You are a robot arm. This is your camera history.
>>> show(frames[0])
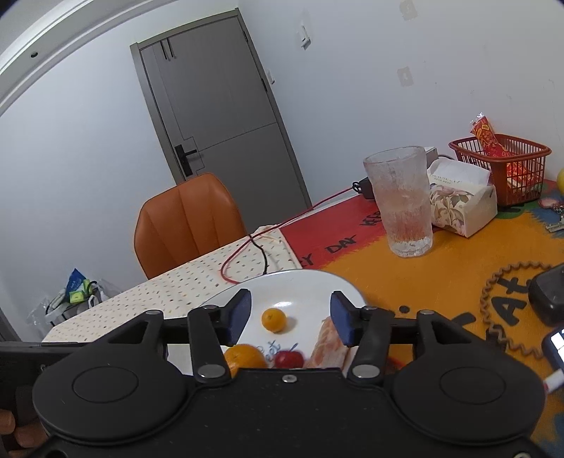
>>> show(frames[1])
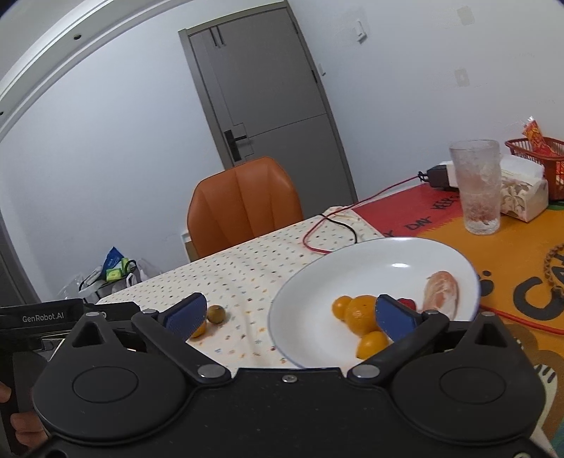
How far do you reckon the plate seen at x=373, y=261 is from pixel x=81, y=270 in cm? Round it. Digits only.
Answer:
263
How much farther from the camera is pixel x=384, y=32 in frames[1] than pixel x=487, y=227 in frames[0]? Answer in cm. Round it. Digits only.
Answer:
50
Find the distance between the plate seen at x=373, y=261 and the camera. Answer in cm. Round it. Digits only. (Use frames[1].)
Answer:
32
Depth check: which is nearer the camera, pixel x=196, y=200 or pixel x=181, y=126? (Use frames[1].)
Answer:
pixel x=196, y=200
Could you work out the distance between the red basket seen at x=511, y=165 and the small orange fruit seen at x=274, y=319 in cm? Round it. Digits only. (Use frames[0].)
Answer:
39
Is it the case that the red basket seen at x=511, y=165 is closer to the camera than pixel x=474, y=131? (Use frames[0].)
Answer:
Yes
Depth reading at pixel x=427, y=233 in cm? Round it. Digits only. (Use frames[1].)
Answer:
38
